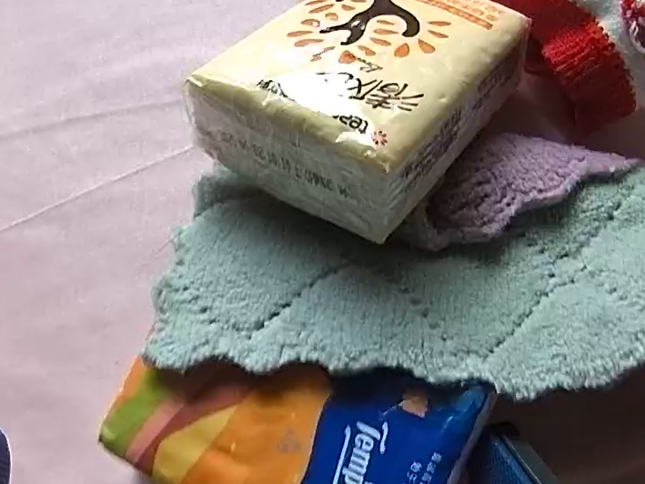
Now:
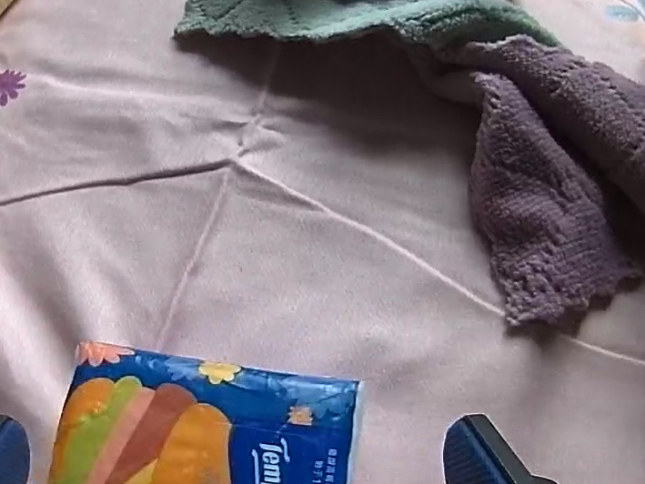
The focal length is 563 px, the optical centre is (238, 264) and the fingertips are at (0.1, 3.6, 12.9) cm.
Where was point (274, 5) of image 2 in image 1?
[385, 299]
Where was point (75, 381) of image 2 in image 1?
out of view
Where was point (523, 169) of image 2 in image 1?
out of view
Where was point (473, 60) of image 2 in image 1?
out of view
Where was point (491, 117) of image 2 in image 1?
out of view
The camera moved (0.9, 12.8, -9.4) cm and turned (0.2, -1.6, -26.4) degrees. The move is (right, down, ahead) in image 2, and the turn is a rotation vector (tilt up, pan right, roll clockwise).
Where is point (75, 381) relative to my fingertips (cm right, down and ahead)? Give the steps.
Match in image 1: out of view, so can't triangulate
Depth ≈ 12.7 cm
Right of the camera ≈ -3.8 cm
Down from the camera ≈ 2.8 cm
Offset = (right, down, depth) − fingertips = (-3.8, 2.8, 12.7) − (0.1, 3.6, 12.9) = (-3.9, -0.8, -0.2) cm
Between the fingers? maybe
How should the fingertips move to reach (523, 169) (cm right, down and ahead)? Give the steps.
Match in image 1: out of view, so can't triangulate
Depth ≈ 15.5 cm
Right of the camera ≈ 8.8 cm
Down from the camera ≈ -2.9 cm
Offset = (right, down, depth) − fingertips = (8.8, -2.9, 15.5) − (0.1, 3.6, 12.9) = (8.7, -6.5, 2.6) cm
Between the fingers? no
